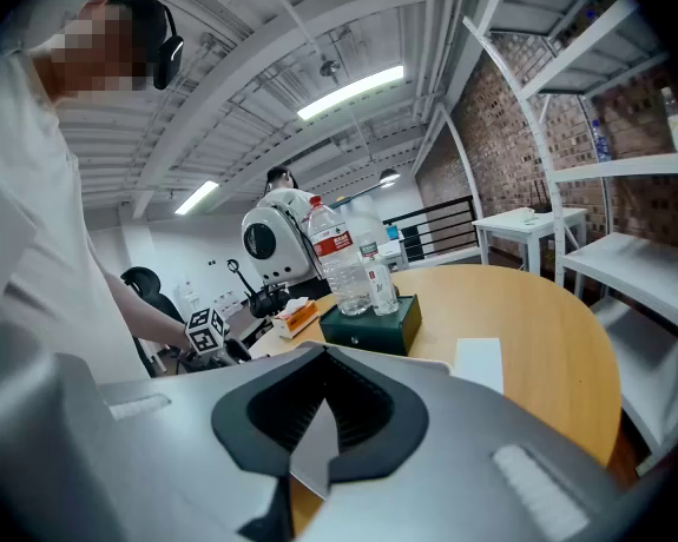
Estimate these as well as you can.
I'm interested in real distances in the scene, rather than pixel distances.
| straight-line distance the spot at pixel (229, 127) to the spot at pixel (289, 118) | 88 centimeters |
| sensor-to-spot at pixel (267, 308) distance | 212 centimeters |
| nearer of the spot at pixel (339, 167) and the spot at pixel (258, 134) | the spot at pixel (258, 134) |
| shallower of the spot at pixel (245, 132) and the spot at pixel (448, 210) | the spot at pixel (245, 132) |
| the spot at pixel (289, 118) depth | 204 centimeters |
| the spot at pixel (229, 127) distance from viewpoint | 170 centimeters |
| the spot at pixel (258, 134) / the spot at pixel (339, 167) distance | 205 centimeters |
